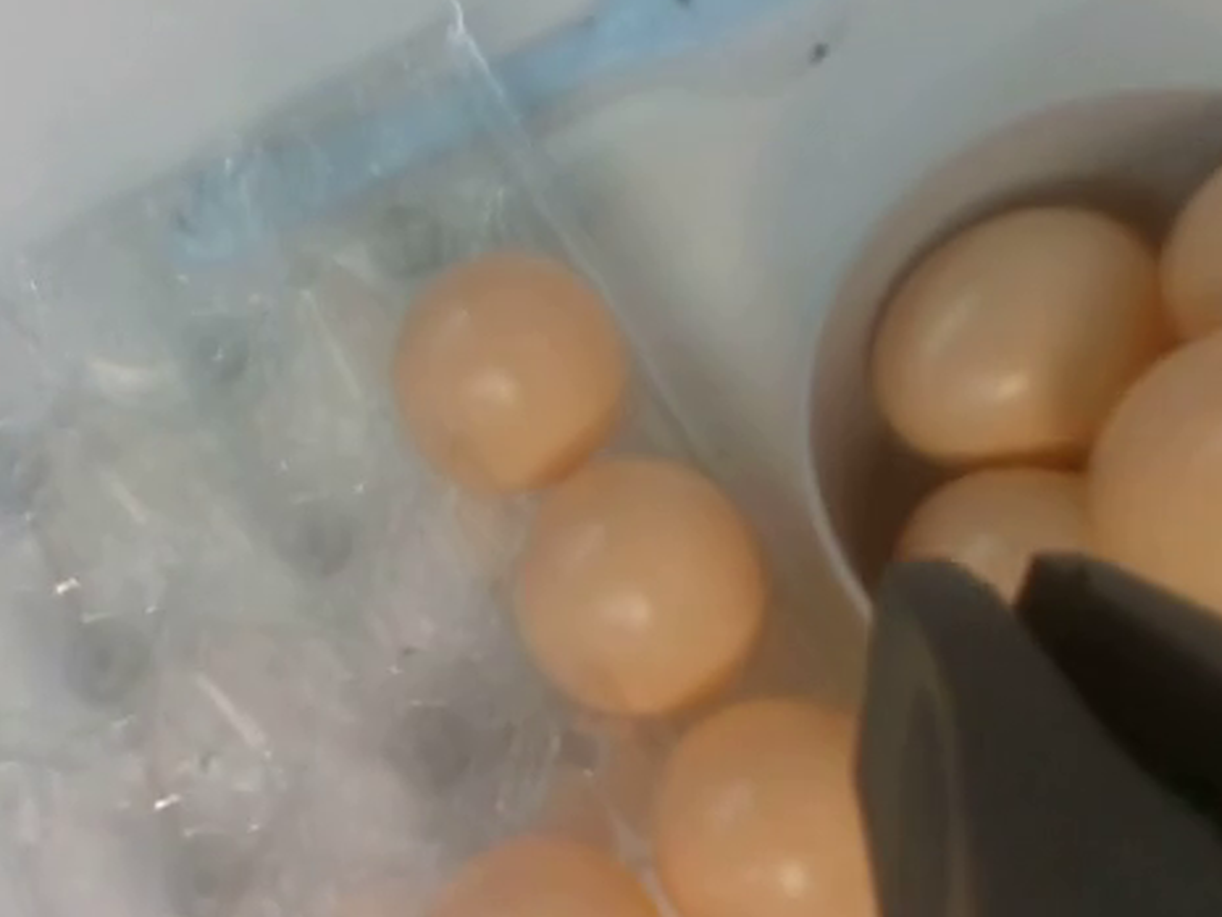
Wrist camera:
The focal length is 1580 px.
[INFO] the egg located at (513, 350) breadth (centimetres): 4.5
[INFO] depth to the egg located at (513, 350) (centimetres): 28.6
